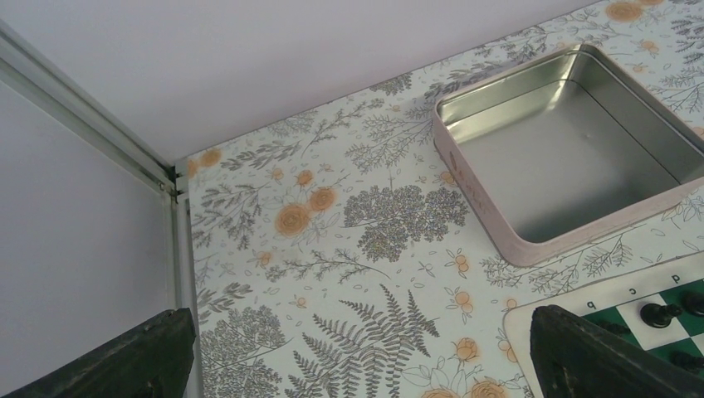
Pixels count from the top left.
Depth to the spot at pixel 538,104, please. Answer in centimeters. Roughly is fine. Somewhere near 41 cm.
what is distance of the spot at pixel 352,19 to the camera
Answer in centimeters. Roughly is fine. The spot at pixel 352,19 sits about 41 cm away.
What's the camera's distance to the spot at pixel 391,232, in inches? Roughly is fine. Approximately 15 in.
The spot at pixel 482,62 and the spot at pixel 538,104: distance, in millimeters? 94 mm
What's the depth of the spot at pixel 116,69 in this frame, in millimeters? Close to 378 mm.
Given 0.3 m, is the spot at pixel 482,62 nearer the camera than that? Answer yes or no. No.
